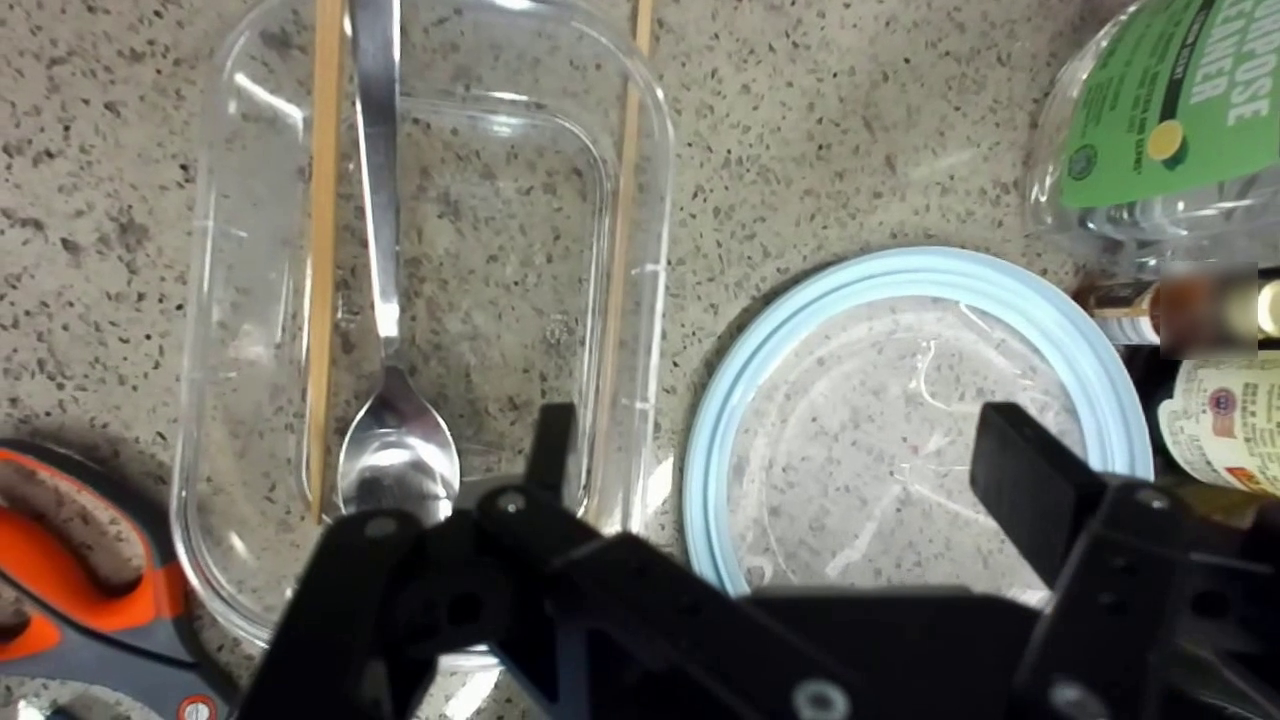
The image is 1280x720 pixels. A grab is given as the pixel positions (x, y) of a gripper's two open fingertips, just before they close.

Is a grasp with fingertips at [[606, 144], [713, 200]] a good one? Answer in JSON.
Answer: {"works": true}

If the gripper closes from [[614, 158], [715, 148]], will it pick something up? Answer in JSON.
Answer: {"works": true}

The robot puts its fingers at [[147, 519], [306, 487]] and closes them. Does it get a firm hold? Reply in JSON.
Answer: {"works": true}

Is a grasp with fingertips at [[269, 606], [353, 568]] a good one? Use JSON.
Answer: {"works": false, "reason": "off_balance"}

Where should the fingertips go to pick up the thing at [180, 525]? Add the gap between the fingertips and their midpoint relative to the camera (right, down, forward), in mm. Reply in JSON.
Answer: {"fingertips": [[170, 433], [271, 406]], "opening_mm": 30, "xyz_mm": [-131, 18, 227]}

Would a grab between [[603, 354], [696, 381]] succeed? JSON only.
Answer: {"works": true}

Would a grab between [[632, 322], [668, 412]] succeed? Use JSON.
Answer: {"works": false, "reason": "finger_hits_object"}

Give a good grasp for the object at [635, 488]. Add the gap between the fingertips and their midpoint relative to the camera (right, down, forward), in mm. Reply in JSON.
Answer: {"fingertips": [[612, 260], [686, 486]], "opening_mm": 88, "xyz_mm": [2, 5, 270]}

